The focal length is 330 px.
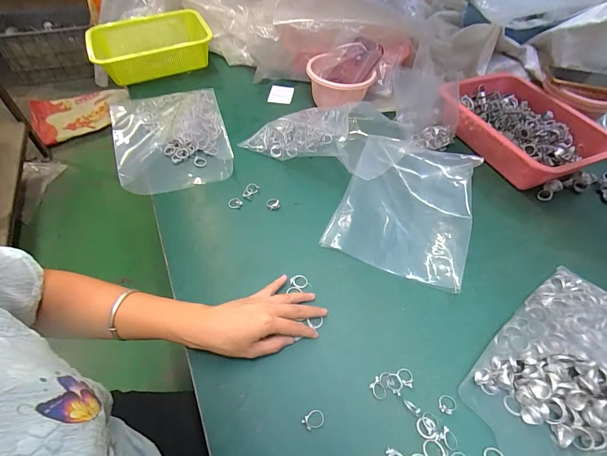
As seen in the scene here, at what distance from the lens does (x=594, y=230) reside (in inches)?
22.59

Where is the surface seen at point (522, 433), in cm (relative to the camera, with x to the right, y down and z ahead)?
(24.3, 22.8, 36.5)

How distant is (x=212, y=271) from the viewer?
1.574 ft

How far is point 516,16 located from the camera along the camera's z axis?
67.3 cm

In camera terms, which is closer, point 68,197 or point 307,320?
point 307,320

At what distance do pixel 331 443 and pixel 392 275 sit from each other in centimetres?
23.9

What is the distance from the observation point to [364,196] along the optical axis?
55.5cm

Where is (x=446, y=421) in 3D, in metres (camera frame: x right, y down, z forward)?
(0.160, 0.217, 0.368)

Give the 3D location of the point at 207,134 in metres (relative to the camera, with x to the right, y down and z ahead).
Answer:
(-0.192, -0.187, 0.659)

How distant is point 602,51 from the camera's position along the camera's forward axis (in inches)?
28.27

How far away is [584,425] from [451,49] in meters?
0.733

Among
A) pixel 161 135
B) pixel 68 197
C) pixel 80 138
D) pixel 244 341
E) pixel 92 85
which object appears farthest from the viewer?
pixel 92 85

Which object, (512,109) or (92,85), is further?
(92,85)

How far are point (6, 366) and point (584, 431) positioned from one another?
537 mm

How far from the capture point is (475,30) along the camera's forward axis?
72.8cm

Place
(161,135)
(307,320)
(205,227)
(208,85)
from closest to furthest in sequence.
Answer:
(307,320) < (205,227) < (161,135) < (208,85)

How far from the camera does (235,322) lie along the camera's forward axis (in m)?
0.372

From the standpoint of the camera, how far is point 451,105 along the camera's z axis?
676mm

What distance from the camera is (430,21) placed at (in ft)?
2.687

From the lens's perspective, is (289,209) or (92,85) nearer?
(289,209)

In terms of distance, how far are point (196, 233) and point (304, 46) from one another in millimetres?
503

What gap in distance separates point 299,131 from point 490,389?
53.1 centimetres

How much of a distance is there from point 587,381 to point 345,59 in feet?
2.229
